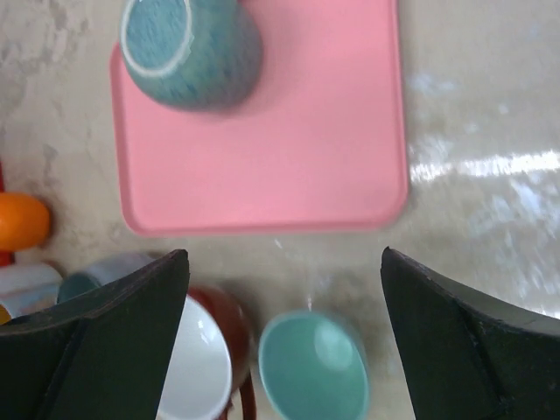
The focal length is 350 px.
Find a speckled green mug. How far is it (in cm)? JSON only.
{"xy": [188, 48], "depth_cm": 24.4}
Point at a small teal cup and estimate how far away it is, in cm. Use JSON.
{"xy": [313, 367], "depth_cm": 29.9}
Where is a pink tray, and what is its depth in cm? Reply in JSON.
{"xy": [289, 149], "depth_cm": 30.7}
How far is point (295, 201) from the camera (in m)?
0.309
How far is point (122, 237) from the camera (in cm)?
40.7
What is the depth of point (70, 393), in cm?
6.9
